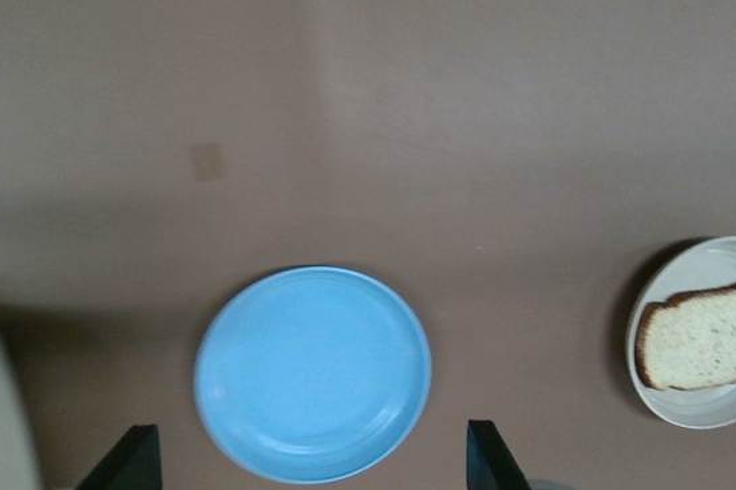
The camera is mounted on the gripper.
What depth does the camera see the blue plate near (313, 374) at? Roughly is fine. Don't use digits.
Forty-six centimetres
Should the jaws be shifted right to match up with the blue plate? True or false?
False
